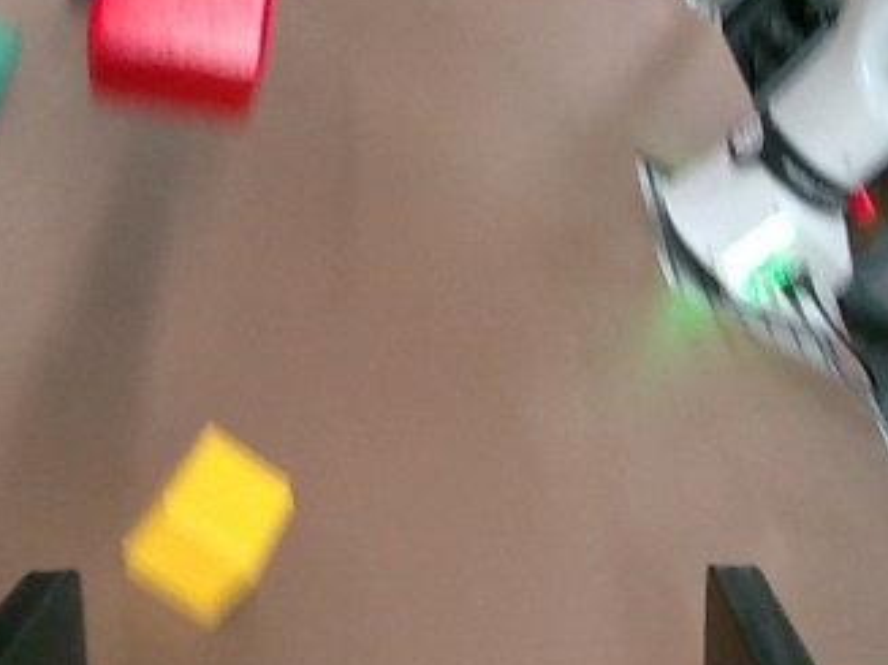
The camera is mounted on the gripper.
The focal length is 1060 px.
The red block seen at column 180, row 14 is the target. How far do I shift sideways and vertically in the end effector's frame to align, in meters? left: 0.098, up: 0.108
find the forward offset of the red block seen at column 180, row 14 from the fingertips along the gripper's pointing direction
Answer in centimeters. 24.4
